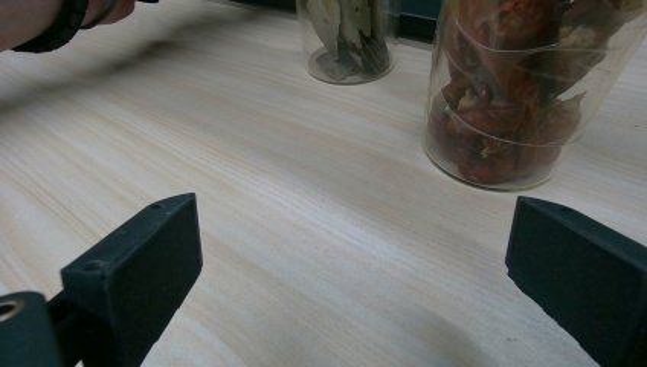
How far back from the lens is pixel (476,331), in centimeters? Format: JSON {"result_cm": 11.2}
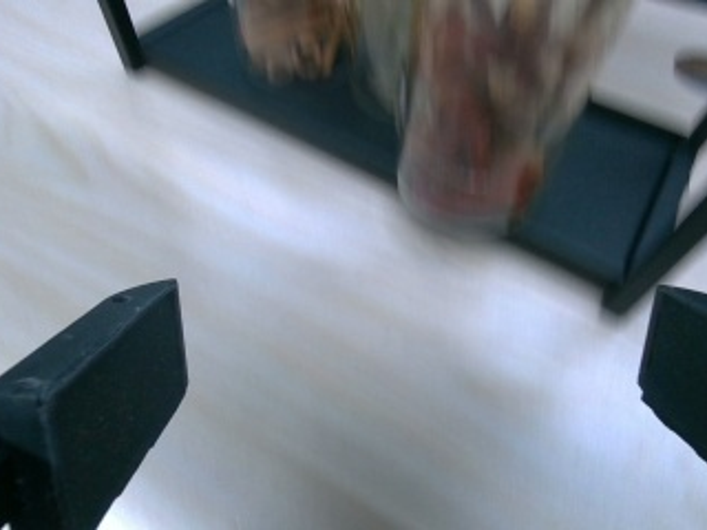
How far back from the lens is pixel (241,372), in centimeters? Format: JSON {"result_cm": 18.3}
